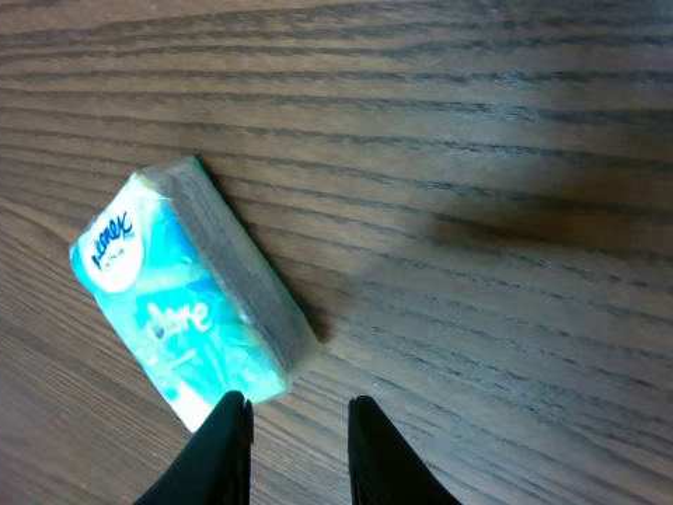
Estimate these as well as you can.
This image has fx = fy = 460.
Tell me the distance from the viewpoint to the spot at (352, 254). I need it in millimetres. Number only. 131
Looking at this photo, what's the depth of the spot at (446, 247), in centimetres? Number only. 12.0
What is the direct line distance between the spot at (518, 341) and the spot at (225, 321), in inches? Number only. 3.0
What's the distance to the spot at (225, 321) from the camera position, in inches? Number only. 4.8
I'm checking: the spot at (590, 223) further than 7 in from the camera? No.
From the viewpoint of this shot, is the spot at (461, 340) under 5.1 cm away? No.
